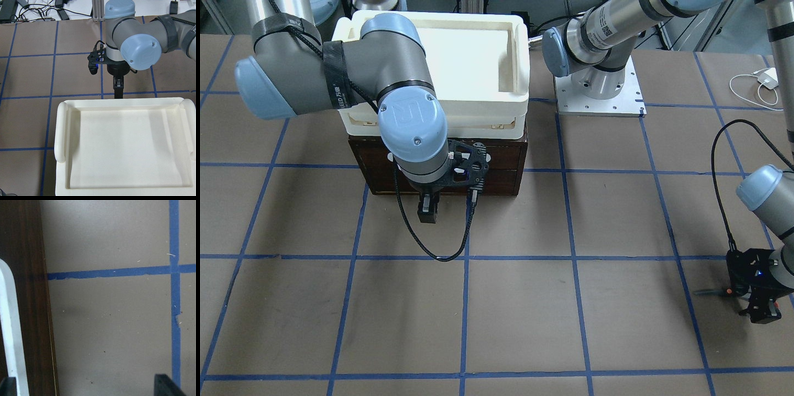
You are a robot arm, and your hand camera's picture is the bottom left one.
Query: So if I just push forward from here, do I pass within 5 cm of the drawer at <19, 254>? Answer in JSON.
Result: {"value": false}
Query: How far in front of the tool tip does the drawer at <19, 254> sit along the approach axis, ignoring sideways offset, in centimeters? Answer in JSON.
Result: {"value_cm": 8.1}
